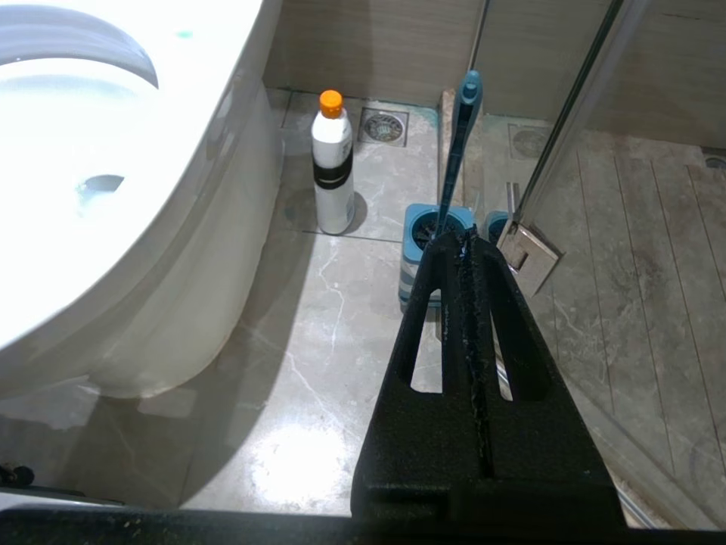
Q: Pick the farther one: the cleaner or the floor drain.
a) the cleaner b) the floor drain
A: b) the floor drain
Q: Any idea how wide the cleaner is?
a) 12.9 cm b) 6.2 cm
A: b) 6.2 cm
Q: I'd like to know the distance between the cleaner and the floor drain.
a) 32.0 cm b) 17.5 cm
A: a) 32.0 cm
